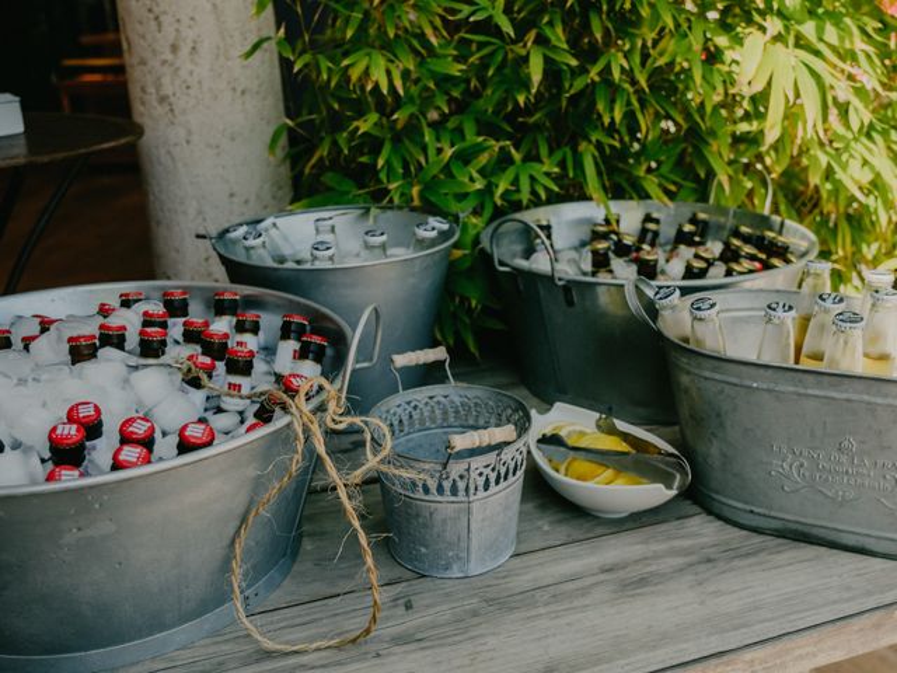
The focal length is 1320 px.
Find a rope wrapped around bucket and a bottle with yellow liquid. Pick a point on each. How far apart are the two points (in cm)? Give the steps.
Rope wrapped around bucket: at (337, 478), depth: about 105.6 cm
Bottle with yellow liquid: at (809, 296), depth: about 131.6 cm
Gap across the image: about 47.5 cm
Depth gap = 131.6 - 105.6 = 26.0 cm
Total distance = sqrt(gap across the image^2 + depth gap^2) = sqrt(47.5^2 + 26.0^2) = 54.2 cm
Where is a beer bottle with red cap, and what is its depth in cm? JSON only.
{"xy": [289, 342], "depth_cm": 129.2}
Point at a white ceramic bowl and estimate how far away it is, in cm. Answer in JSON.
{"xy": [594, 491], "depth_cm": 127.1}
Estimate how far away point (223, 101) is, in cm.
172.4
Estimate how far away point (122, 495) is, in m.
1.032
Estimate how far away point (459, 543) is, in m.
1.217
